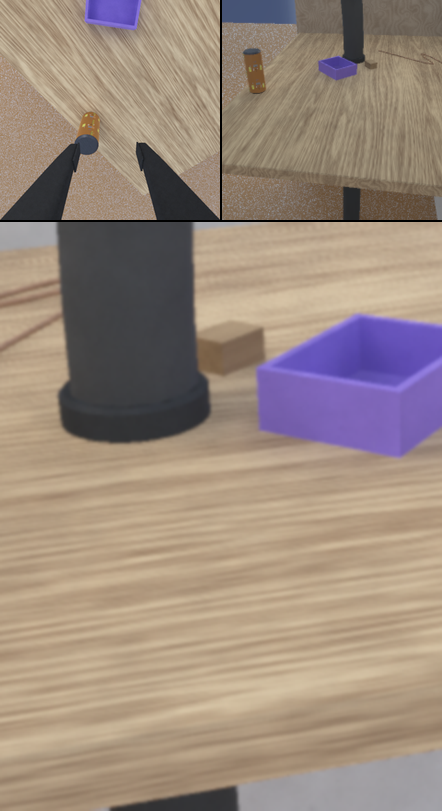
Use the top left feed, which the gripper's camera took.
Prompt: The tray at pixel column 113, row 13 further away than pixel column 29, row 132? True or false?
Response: False.

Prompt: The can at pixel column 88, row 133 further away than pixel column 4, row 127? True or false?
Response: False.

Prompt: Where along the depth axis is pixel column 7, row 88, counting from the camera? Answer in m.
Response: 1.373 m.

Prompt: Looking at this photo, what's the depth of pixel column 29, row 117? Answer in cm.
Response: 147.7 cm.

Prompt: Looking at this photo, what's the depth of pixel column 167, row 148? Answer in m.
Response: 0.525 m.

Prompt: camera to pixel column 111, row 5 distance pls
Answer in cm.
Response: 36.9 cm.

